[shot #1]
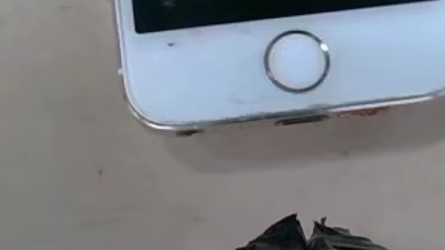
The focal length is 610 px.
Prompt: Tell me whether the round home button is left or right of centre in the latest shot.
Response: right

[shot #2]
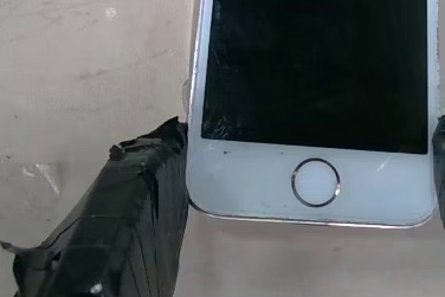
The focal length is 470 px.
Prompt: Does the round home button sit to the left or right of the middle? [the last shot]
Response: right

